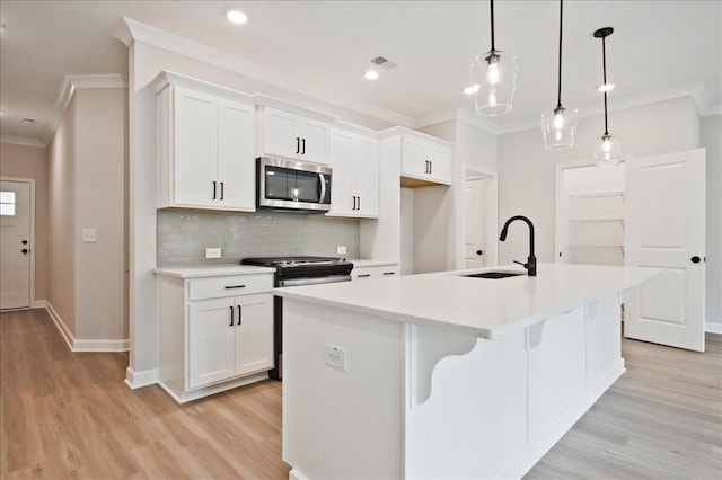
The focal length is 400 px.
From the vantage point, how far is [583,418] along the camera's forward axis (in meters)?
2.46

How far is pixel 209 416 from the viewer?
98.7 inches

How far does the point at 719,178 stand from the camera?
4520 millimetres

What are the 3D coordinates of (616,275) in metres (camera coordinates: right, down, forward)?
(1.56, 0.22, 2.43)

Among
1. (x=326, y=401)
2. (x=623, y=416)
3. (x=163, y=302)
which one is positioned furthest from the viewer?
(x=163, y=302)

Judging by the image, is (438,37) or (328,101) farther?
(328,101)

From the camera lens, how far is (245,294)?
116 inches

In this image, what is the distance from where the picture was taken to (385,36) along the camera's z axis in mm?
3186

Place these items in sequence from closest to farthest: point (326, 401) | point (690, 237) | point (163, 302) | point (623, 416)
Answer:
point (326, 401) → point (623, 416) → point (163, 302) → point (690, 237)

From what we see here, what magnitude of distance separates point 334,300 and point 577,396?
1910 mm

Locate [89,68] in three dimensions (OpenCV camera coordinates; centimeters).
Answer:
(-253, -161, 373)

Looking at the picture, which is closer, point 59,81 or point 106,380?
point 106,380

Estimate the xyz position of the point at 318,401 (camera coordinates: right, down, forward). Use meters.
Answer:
(-0.17, 0.65, 1.60)

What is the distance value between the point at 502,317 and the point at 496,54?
129cm

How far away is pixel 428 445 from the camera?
1.39 metres

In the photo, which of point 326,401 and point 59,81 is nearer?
point 326,401

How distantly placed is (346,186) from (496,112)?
7.46ft

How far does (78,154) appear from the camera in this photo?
4.00m

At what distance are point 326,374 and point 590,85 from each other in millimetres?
4235

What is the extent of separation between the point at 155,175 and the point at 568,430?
3320mm

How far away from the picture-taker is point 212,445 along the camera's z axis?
215cm

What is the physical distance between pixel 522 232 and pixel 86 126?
208 inches

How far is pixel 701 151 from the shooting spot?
3906mm
